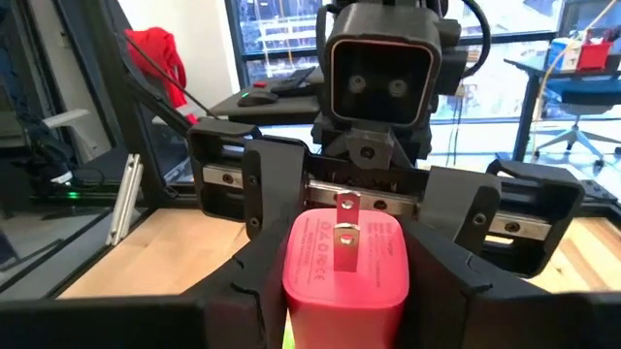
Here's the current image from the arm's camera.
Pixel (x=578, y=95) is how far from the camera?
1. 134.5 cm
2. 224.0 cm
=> 2
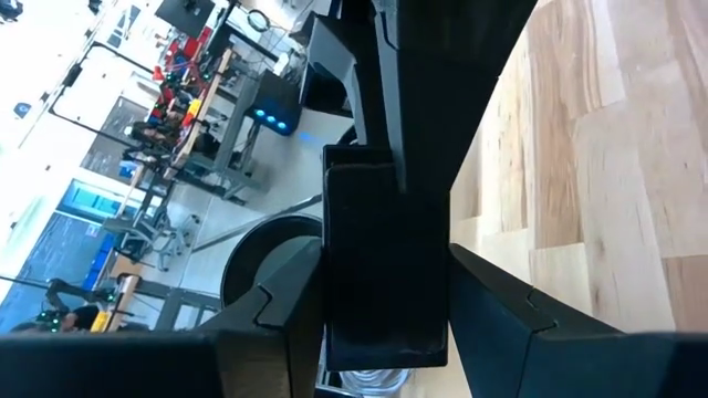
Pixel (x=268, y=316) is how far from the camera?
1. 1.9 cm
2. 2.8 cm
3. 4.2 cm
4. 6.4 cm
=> 4
